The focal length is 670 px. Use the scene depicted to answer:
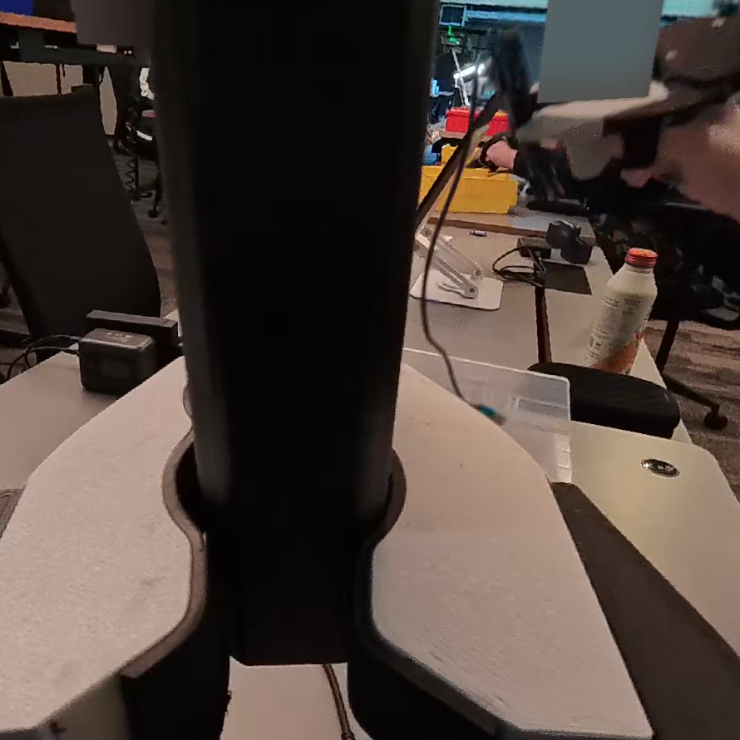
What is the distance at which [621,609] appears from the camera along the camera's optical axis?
0.078m

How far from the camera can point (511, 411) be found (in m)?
0.651

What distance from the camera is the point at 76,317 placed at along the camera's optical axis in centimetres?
101.1

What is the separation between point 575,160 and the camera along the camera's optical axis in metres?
0.498

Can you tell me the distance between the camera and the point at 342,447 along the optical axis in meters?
0.076

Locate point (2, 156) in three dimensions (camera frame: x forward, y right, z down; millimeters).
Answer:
(899, -515, -294)

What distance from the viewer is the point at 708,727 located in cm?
6.6

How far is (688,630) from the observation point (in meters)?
0.075

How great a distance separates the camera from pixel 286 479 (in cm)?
7.8

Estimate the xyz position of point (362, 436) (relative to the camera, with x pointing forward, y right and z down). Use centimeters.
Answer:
(7.6, -0.1, 0.8)

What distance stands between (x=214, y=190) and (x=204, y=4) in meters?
0.014

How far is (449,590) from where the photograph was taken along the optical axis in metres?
0.078

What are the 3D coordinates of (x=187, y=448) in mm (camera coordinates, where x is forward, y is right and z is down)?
(97, -28, 12)
